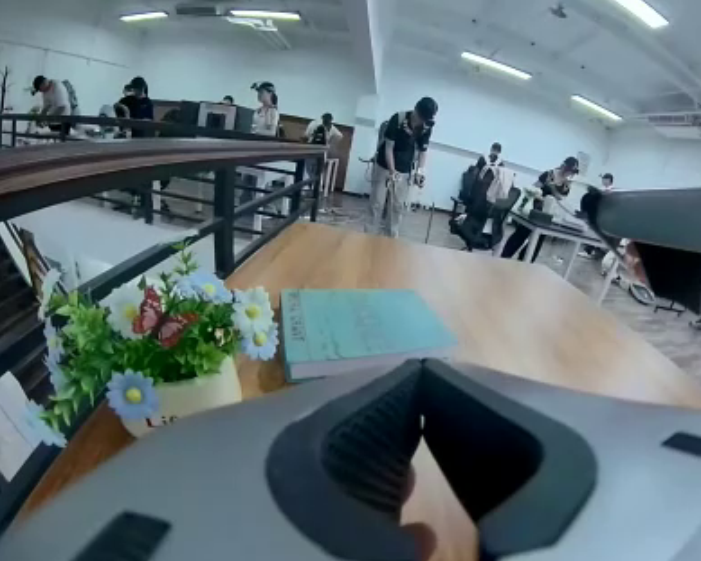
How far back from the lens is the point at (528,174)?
421.8 cm
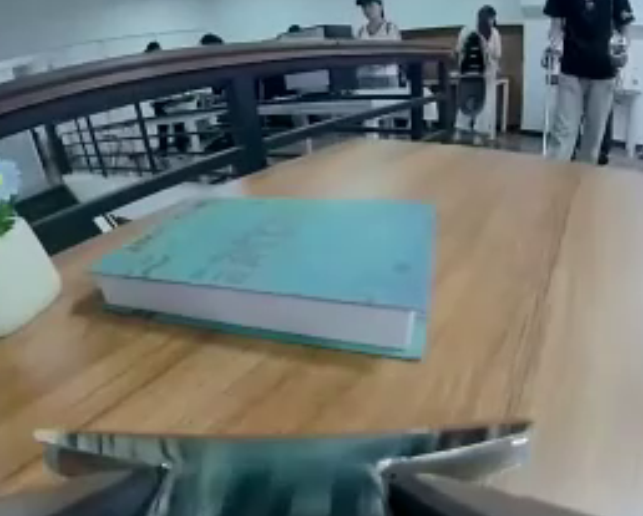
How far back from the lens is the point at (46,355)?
21.9 cm
